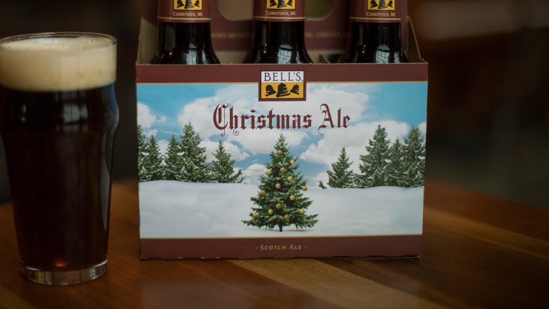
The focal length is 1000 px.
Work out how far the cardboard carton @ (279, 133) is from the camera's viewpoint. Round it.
about 0.66m

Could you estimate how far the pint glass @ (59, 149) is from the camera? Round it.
about 0.61m

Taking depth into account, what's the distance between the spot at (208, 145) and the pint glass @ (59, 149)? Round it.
about 0.10m

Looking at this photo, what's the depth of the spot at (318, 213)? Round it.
about 0.67m

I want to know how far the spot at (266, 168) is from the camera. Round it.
about 0.66m

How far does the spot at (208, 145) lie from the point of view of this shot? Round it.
about 0.65m

